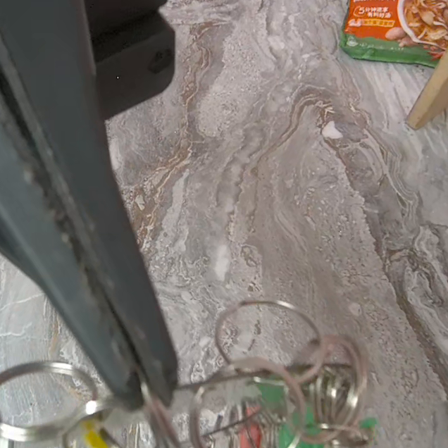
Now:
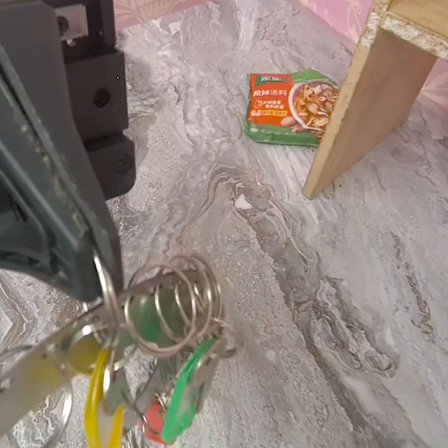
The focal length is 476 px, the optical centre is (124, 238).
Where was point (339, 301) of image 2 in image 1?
[442, 251]
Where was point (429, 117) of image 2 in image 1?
out of view
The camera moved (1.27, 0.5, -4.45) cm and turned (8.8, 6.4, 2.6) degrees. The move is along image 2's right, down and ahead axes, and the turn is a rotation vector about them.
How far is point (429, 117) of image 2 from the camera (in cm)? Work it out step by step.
Match in image 1: out of view, so can't triangulate
Depth ≈ 63.1 cm
